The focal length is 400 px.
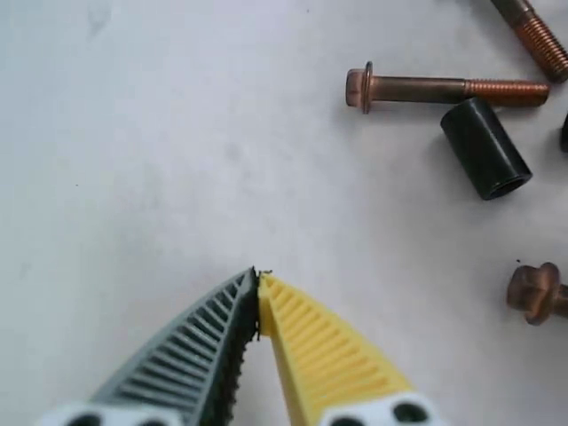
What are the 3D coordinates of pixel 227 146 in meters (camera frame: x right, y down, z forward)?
(-0.026, -0.031, 0.182)

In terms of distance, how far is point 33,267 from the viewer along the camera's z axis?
19.9 cm

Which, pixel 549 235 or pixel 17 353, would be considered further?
pixel 17 353

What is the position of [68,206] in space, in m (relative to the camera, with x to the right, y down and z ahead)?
(-0.109, -0.004, 0.202)

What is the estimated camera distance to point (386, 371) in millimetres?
90

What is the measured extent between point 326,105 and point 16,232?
17.1 centimetres

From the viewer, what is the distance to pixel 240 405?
0.150 m

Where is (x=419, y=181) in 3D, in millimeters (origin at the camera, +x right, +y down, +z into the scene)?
(51, -13, 152)

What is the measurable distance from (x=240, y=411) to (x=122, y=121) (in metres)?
0.149

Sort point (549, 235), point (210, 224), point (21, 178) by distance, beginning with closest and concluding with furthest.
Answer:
point (549, 235) → point (210, 224) → point (21, 178)

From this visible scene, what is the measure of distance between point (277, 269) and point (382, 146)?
64 mm

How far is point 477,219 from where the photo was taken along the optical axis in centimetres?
14.2

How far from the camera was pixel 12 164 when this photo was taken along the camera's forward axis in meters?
0.224

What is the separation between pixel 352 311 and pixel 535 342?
5.8 cm

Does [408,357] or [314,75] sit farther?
[314,75]

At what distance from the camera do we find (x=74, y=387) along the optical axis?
17.4cm

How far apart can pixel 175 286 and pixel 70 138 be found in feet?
0.353

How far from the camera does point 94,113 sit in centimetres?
21.4

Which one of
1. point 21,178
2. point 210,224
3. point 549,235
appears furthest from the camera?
point 21,178

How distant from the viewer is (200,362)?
3.59 inches

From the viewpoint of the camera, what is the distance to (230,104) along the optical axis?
0.617 feet

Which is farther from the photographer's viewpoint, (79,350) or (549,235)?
(79,350)

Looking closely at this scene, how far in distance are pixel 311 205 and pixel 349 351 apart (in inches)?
2.99
